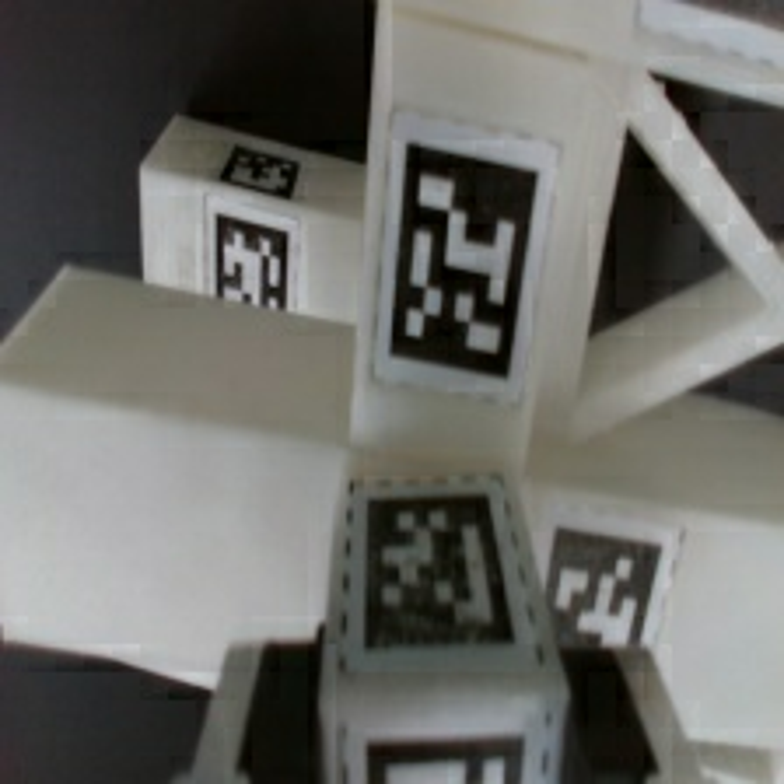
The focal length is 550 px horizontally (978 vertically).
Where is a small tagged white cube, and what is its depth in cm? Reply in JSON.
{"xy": [442, 659], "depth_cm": 6.4}
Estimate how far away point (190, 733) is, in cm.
25.6
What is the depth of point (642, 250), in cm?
18.8
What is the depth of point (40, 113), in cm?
17.5
